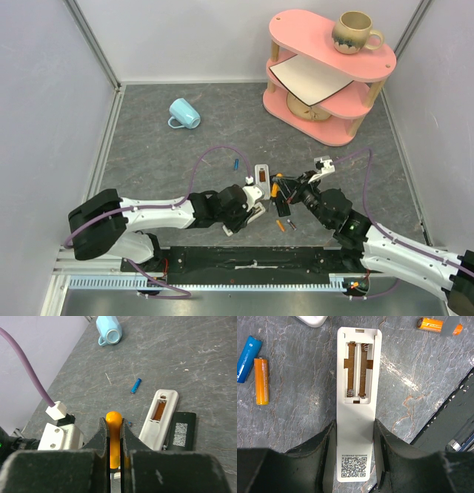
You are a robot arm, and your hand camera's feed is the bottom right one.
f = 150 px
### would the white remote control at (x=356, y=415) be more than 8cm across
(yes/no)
no

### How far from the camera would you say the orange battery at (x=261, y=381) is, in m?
0.131m

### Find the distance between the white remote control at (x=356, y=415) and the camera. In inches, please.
5.1in

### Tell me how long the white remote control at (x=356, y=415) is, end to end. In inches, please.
5.7in

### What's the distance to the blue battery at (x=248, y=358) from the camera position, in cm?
12.5cm

